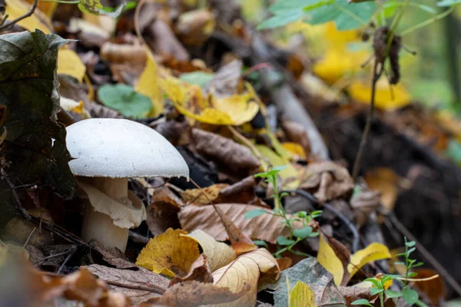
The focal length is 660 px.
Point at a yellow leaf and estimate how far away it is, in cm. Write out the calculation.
Location: (210, 103)
Opposite edges: (162, 89), (255, 113)
Size in pixels = sqrt((255 - 162)^2 + (113 - 89)^2) = 96 px
Real size ≈ 9.2 cm
Distance = focal length * real size / size in pixels = 660 * 9.2 / 96 = 63.2 cm
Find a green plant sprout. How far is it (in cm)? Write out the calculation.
Location: (286, 219)
Opposite edges: (264, 173), (302, 255)
Size in pixels = sqrt((302 - 264)^2 + (255 - 173)^2) = 90 px
Real size ≈ 6.8 cm
Distance = focal length * real size / size in pixels = 660 * 6.8 / 90 = 49.9 cm
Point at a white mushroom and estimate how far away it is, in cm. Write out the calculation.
Location: (114, 172)
Opposite edges: (106, 245), (126, 120)
Size in pixels = sqrt((126 - 106)^2 + (245 - 120)^2) = 127 px
Real size ≈ 8.1 cm
Distance = focal length * real size / size in pixels = 660 * 8.1 / 127 = 42.1 cm
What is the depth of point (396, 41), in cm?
61.2
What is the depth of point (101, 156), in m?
0.401
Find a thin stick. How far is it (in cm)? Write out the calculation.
Location: (369, 121)
Opposite edges: (355, 179), (379, 63)
Size in pixels = sqrt((379 - 355)^2 + (179 - 63)^2) = 118 px
Real size ≈ 12.5 cm
Distance = focal length * real size / size in pixels = 660 * 12.5 / 118 = 69.9 cm
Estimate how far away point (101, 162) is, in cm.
39.9
